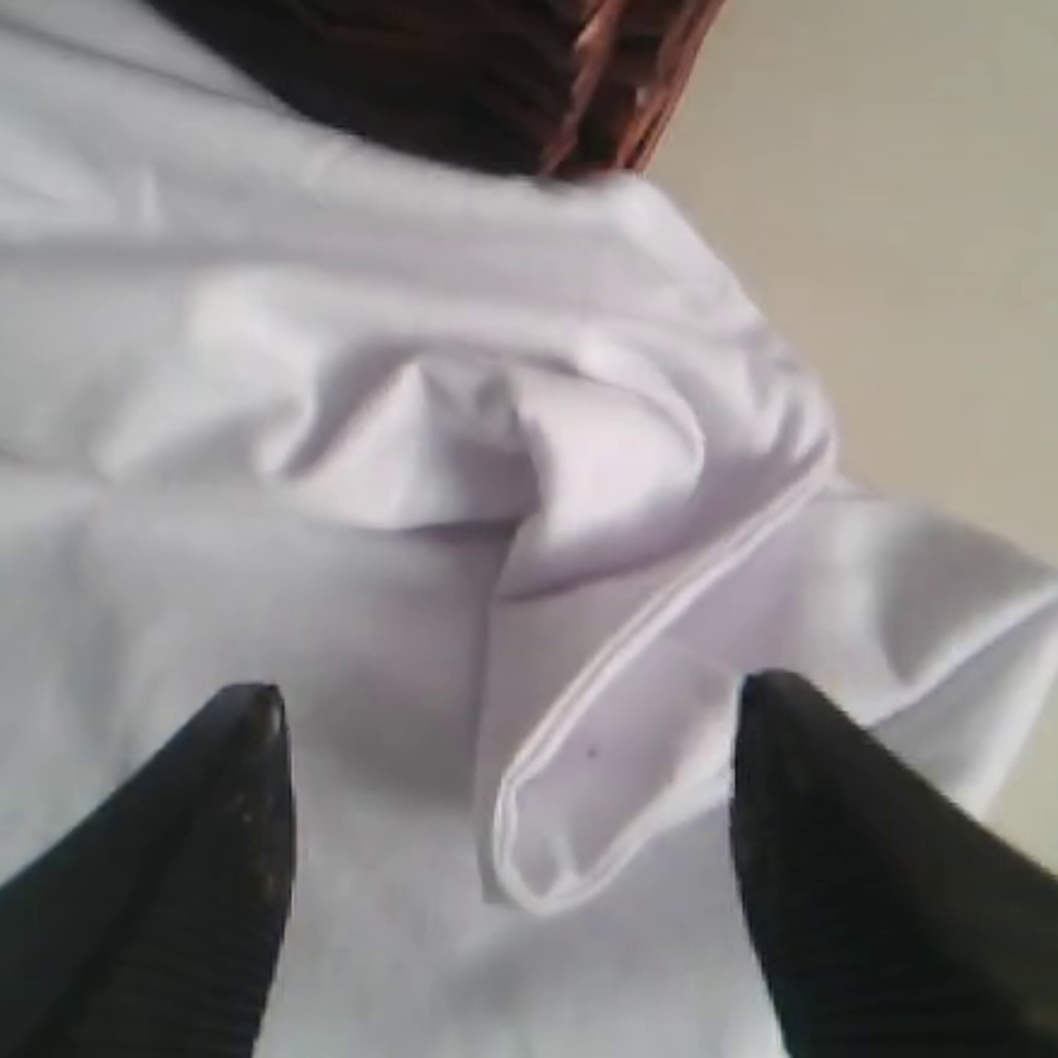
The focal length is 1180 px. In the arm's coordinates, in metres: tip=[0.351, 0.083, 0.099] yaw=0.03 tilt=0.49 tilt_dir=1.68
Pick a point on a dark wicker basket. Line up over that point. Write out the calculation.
Dark wicker basket: pixel (492, 34)
Going straight down, the gripper lands at: (518, 683)
Error right in the picture ≈ -0.005 m
Error up in the picture ≈ 0.098 m
Picture right, in the arm's axes = (cos(yaw), sin(yaw)) = (cos(0.03), sin(0.03)) = (1.000, 0.030)
Picture up, in the arm's axes = (-sin(yaw), cos(yaw)) = (-0.030, 1.000)
Move = error right × picture right + error up × picture up = -0.005 × (1.000, 0.030) + 0.098 × (-0.030, 1.000) = (-0.008, 0.098) m
Target = tip + move = (0.351, 0.083) + (-0.008, 0.098) = (0.343, 0.181) m
Distance to move = √((-0.008)² + 0.098²) = 0.098 m
Lined up already (within 0.02 m)? 0.098 ≥ 0.02, so no
